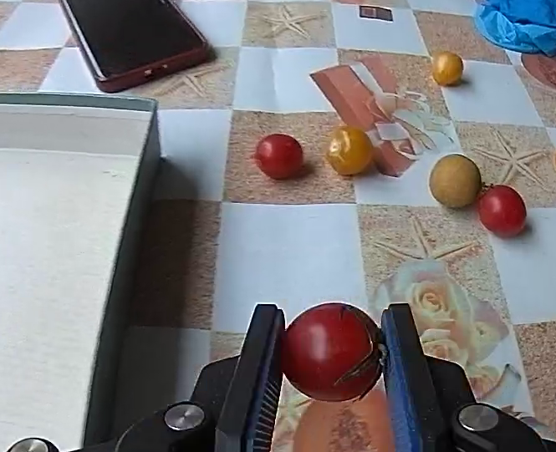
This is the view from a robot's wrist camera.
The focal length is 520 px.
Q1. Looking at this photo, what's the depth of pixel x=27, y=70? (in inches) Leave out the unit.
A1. 11.7

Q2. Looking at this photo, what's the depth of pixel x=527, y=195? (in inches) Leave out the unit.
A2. 9.7

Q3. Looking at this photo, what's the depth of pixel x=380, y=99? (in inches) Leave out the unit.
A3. 11.3

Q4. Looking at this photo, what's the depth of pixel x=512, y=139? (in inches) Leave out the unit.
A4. 10.7

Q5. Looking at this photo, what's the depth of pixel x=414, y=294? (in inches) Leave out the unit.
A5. 8.2

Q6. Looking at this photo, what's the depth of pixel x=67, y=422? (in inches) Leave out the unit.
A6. 6.6

